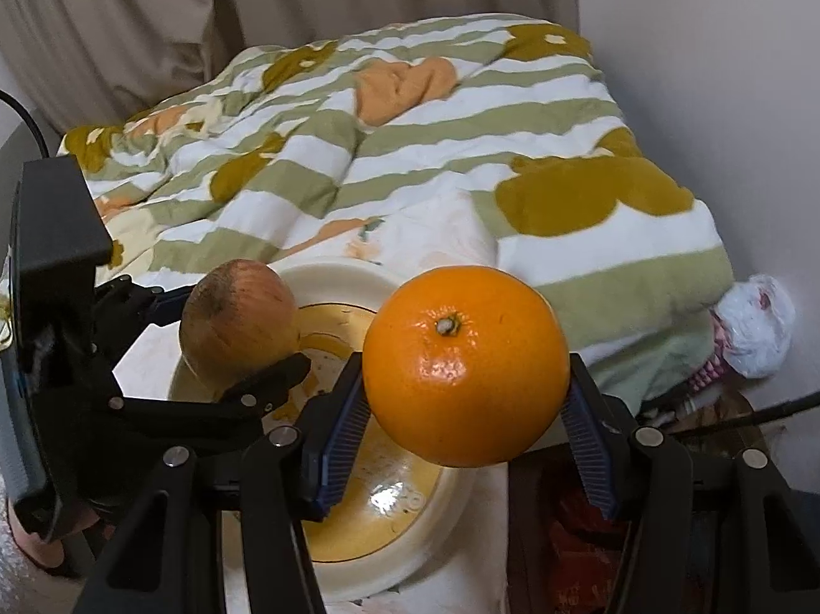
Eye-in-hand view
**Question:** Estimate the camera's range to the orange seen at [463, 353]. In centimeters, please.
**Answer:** 8.6 centimeters

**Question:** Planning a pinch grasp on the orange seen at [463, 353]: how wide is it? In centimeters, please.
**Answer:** 5.4 centimeters

